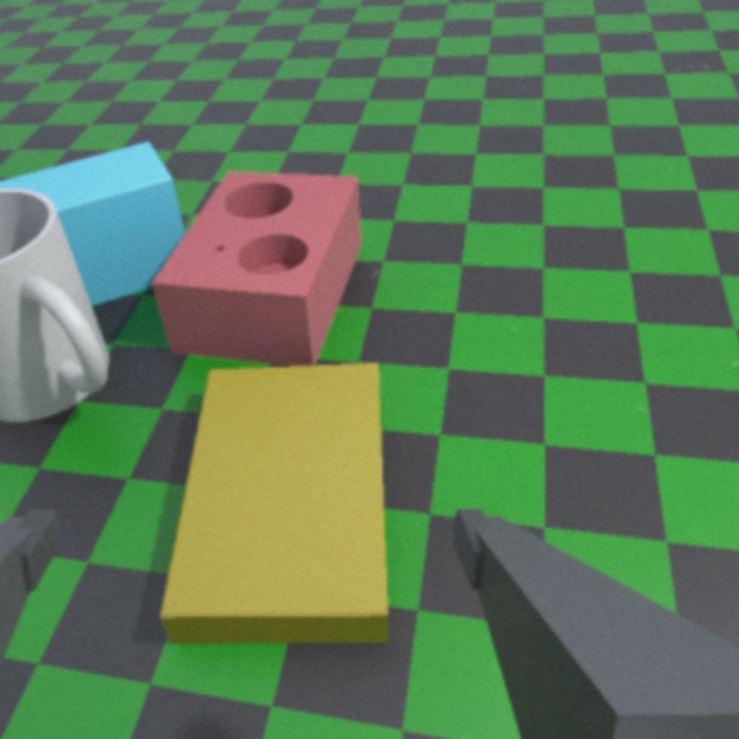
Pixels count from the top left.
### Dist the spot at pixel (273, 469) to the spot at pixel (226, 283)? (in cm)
roughly 10.0 centimeters

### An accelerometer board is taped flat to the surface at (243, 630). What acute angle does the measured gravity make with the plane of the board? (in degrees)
roughly 0 deg

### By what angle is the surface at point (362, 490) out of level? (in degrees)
roughly 0 deg

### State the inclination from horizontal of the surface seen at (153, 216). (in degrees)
roughly 90 deg

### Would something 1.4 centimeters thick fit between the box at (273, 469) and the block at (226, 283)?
yes

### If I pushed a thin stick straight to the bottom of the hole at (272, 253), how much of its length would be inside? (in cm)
roughly 1.7 centimeters

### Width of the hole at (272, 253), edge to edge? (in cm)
roughly 3.5 centimeters

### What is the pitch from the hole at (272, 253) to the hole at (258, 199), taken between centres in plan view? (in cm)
roughly 5.4 centimeters

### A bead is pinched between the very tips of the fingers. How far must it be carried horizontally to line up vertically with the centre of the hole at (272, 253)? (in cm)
roughly 21.4 centimeters

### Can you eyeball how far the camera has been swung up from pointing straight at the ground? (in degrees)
roughly 48 deg

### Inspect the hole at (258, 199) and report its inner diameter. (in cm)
roughly 3.8 centimeters

